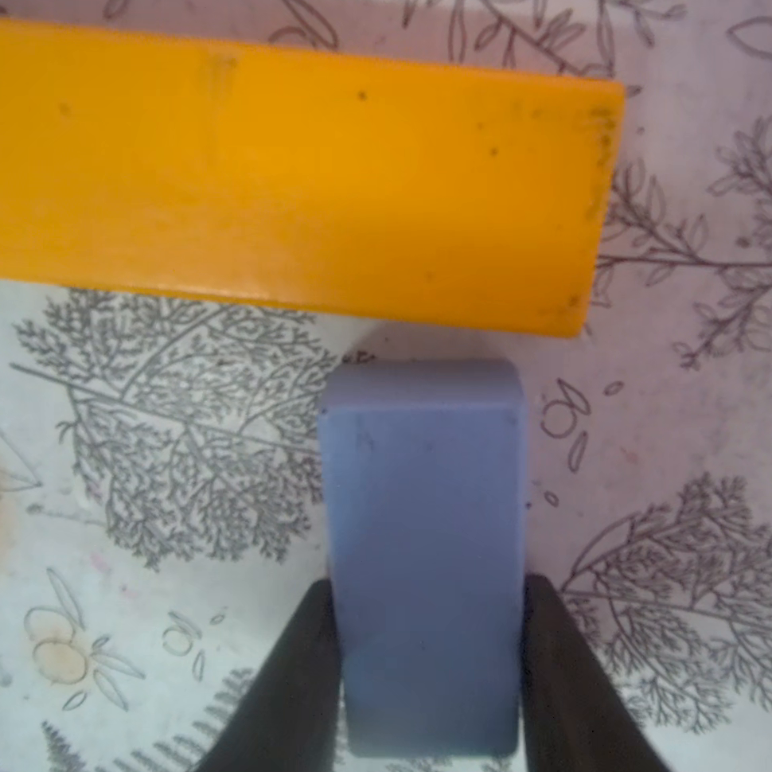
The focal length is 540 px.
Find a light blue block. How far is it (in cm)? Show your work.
Location: (423, 426)
Endpoints: (330, 559), (523, 557)
Size in the image = √((523 − 330)² + (559 − 557)²) = 193 px
Physical size ≈ 2.9 cm
Depth = focal length × physical size / size in the image = 540 × 2.9 / 193 = 8.1 cm
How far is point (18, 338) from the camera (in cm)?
8.7
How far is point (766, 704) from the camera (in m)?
0.10
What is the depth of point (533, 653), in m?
0.08
